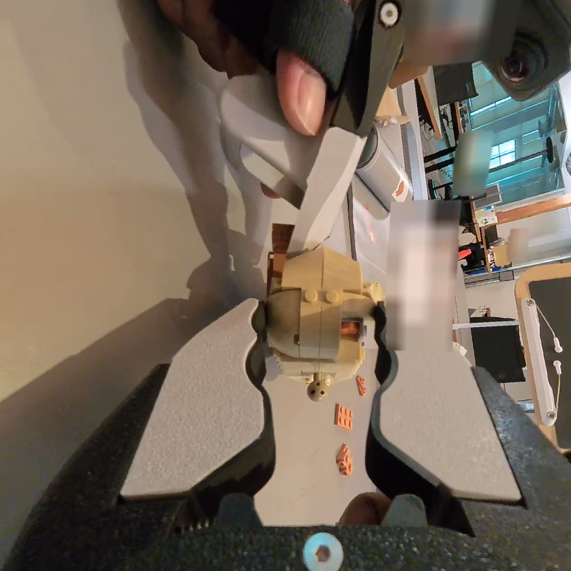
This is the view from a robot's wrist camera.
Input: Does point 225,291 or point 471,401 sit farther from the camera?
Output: point 225,291
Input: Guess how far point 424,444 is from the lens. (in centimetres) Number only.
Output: 6.4
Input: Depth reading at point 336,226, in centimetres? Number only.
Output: 31.2
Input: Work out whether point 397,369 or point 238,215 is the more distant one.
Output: point 238,215
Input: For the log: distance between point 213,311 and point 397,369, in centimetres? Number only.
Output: 10.5
